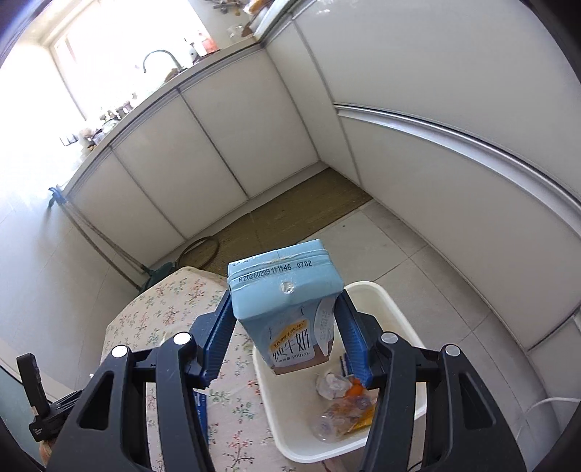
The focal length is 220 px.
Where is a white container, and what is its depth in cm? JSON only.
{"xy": [291, 400], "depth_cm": 30.3}
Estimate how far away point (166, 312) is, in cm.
48.3
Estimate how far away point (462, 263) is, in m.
0.381
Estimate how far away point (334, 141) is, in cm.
74.1
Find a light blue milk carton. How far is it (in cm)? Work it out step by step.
Location: (285, 291)
Opposite edges: (240, 322), (336, 296)
Apparent span = √((336 - 240)² + (322 - 296)²) = 99 px
Physical span ≈ 4.5 cm
Distance = focal length × physical span / apparent span = 220 × 4.5 / 99 = 10.0 cm
